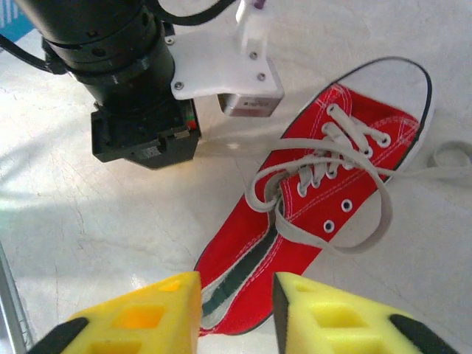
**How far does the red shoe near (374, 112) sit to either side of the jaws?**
Maybe 4.0 inches right.

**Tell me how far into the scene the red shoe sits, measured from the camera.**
Depth: 8.3 inches.

